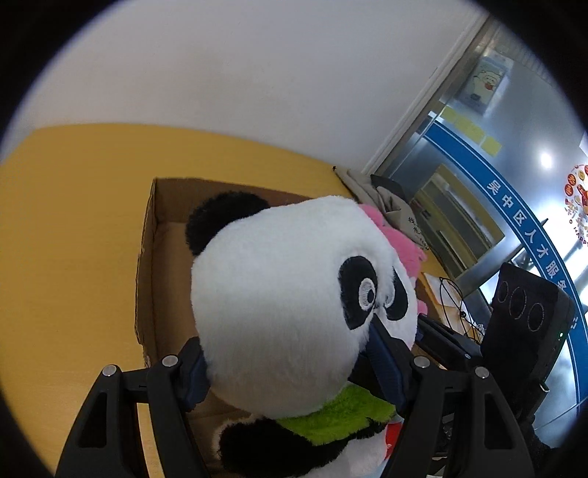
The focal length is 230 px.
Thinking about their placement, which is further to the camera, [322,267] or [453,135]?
[453,135]

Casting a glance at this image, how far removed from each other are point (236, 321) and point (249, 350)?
0.013 meters

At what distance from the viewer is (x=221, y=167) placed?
47.2cm

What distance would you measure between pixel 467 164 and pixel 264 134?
2.545ft

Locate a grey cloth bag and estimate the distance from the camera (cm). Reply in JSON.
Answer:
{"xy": [389, 205], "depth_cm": 66.3}

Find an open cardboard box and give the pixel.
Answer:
(150, 242)

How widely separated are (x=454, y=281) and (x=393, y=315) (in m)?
0.858

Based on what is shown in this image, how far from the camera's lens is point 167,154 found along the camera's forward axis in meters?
0.411

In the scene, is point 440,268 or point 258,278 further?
point 440,268

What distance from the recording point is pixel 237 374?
0.280ft

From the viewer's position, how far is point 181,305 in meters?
0.236

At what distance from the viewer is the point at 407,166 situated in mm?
890

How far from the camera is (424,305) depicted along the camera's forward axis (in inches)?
11.79

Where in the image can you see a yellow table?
[74,220]

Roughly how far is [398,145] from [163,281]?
101.0 centimetres

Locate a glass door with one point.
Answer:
(495, 165)

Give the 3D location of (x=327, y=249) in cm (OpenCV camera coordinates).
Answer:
(1.3, -0.2, 9.5)

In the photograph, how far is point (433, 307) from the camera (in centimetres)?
37.1

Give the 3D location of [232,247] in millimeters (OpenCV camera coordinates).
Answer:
(-26, -3, 92)

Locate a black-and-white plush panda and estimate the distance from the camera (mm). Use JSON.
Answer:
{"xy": [279, 313], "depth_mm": 83}

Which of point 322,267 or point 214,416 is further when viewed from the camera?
point 214,416

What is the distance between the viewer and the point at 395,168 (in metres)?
0.933
